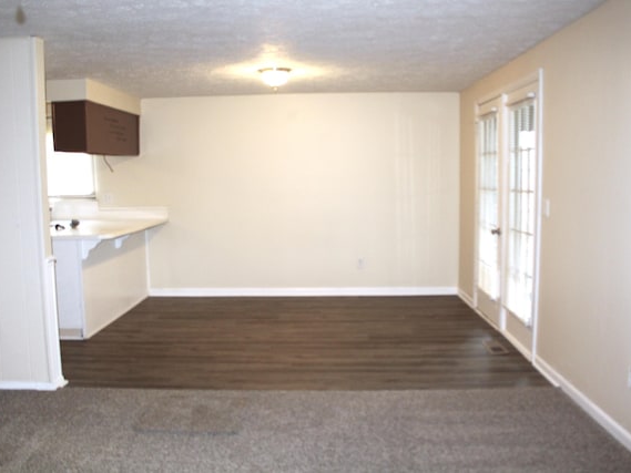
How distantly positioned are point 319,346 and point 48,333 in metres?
2.08

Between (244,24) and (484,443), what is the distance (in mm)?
2735

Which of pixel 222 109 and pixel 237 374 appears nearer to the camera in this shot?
pixel 237 374

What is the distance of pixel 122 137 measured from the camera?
5.90 metres

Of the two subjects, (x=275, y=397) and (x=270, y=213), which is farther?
(x=270, y=213)

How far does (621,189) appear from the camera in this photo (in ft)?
9.64

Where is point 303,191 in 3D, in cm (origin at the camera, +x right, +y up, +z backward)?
(-14, 52, -647)

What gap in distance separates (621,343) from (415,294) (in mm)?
3584

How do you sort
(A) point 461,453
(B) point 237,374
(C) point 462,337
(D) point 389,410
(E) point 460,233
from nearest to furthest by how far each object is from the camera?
1. (A) point 461,453
2. (D) point 389,410
3. (B) point 237,374
4. (C) point 462,337
5. (E) point 460,233

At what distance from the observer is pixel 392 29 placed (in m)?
3.52

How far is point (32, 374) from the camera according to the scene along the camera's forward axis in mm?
3771

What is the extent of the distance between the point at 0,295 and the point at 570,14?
13.1 feet

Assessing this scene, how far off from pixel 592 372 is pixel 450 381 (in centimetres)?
92

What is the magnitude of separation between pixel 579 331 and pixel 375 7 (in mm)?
2258

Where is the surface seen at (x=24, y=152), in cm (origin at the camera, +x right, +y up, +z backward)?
(-190, 55, -363)

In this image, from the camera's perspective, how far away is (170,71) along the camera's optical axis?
15.8 feet

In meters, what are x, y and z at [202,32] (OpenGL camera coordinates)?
(-0.72, 1.29, -3.54)

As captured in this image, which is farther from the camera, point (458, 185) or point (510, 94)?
point (458, 185)

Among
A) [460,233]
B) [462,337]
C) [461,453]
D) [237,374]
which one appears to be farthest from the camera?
[460,233]

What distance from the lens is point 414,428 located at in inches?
124

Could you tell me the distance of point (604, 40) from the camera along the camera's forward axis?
309 centimetres

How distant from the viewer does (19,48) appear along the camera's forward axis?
3564 mm

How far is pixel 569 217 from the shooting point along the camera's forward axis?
139 inches
